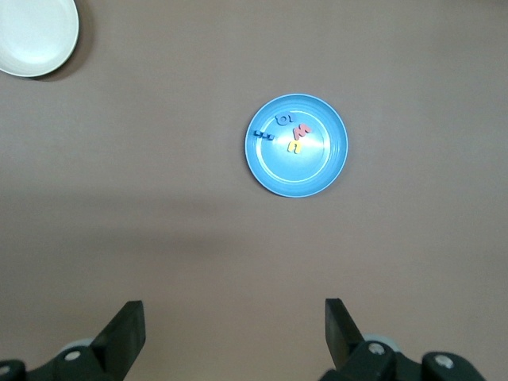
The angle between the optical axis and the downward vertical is 5 deg.
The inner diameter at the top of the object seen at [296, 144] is 185 mm.
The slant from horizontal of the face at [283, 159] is 1 deg.
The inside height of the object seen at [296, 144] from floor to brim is 18 mm.
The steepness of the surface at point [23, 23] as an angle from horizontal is 1 deg.
